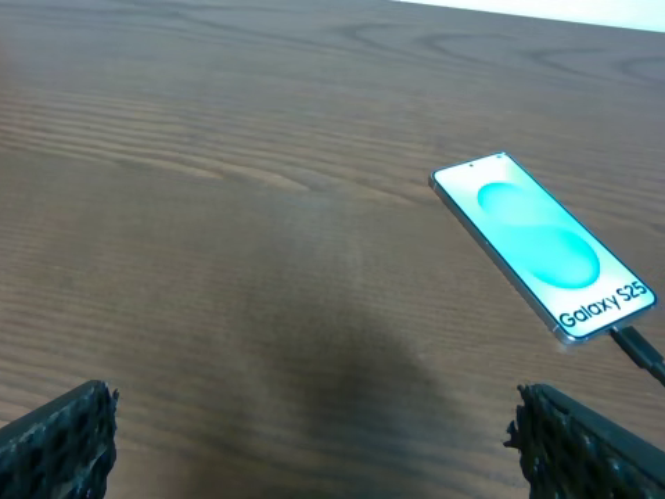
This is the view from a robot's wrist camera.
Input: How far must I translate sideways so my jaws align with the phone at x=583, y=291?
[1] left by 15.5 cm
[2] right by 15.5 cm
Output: [2]
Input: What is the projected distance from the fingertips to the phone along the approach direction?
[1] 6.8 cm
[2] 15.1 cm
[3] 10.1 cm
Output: [2]
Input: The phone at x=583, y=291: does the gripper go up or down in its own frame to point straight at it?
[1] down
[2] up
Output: [1]
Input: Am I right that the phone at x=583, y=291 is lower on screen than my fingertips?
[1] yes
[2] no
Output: [2]
